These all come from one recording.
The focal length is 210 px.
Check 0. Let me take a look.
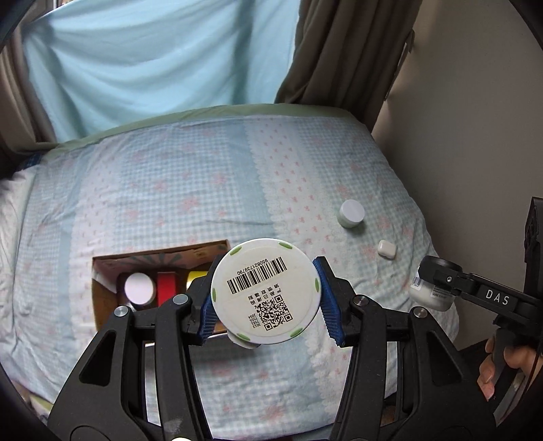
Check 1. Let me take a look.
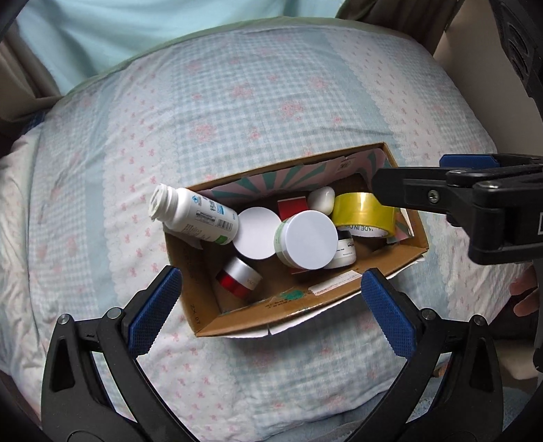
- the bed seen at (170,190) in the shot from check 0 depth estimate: 52.4 cm
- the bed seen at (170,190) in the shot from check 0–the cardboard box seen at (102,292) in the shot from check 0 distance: 32.5 cm
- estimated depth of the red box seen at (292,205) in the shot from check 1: 29.7 cm
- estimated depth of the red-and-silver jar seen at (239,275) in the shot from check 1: 26.2 cm
